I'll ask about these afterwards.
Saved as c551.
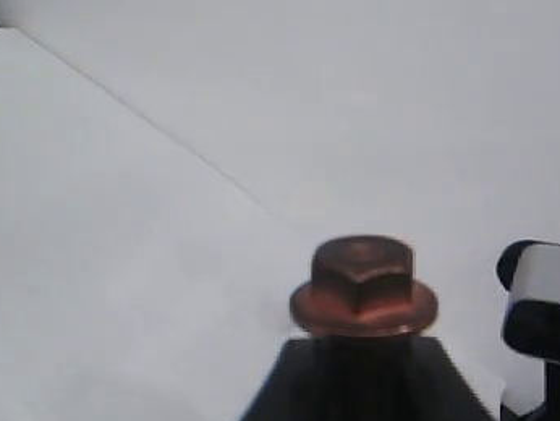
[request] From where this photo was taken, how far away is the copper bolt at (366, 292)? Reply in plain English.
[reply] From the viewpoint of this photo, the copper bolt at (366, 292) is 10.3 cm away.
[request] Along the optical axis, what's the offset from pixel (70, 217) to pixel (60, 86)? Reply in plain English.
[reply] Pixel (60, 86) sits deeper in the scene than pixel (70, 217), by 13.7 cm.
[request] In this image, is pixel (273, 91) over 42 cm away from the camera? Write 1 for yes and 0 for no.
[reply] 1
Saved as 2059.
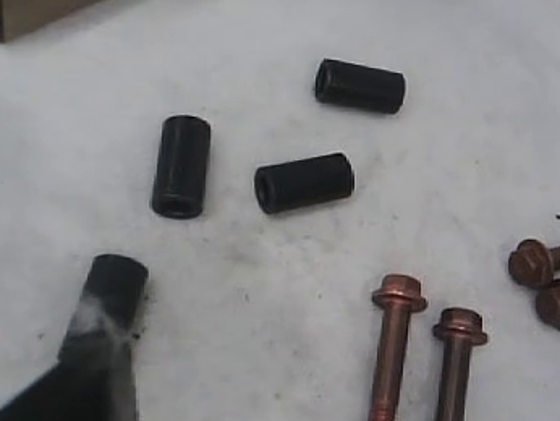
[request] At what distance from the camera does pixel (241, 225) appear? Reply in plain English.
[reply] The distance from the camera to pixel (241, 225) is 29.2 cm.
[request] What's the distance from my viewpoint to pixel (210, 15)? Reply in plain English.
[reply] Pixel (210, 15) is at a depth of 32.7 cm.
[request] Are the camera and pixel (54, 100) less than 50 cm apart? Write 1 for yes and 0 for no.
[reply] 1
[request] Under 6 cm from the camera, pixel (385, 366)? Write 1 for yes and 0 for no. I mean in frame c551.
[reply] 0
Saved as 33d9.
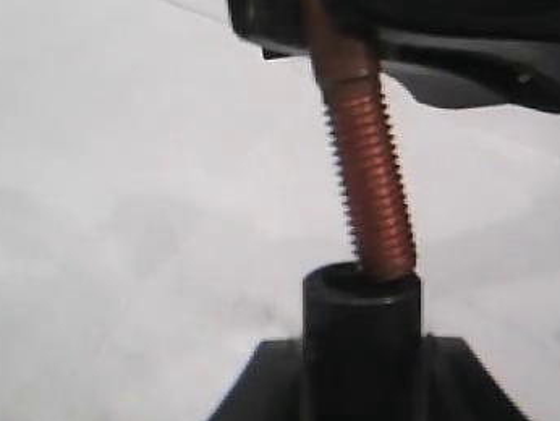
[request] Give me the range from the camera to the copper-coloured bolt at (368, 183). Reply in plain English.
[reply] Measured from the camera, the copper-coloured bolt at (368, 183) is 10.8 cm away.
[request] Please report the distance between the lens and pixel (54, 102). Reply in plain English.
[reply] The camera sees pixel (54, 102) at a depth of 57.7 cm.
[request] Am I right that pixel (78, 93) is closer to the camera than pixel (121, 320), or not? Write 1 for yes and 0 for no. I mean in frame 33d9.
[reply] 0
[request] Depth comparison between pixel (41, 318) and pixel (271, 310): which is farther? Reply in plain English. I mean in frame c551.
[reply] Looking at pixel (41, 318) and pixel (271, 310), the one further back is pixel (271, 310).
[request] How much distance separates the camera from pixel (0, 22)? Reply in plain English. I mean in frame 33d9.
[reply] From where the picture was taken, pixel (0, 22) is about 64.5 cm away.
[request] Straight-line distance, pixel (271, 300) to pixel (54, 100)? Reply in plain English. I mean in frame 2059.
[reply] The segment joining pixel (271, 300) and pixel (54, 100) has a length of 10.5 cm.
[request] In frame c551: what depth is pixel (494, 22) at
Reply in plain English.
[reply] Pixel (494, 22) is at a depth of 61.5 cm.
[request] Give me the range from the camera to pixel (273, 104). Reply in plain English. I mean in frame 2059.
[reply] Pixel (273, 104) lies at roughly 31.8 cm from the camera.
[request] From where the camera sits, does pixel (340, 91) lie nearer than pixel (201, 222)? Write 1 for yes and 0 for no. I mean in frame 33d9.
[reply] 1
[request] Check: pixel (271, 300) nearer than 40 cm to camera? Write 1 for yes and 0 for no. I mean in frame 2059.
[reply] 1
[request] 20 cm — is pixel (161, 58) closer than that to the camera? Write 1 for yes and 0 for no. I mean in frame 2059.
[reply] 0
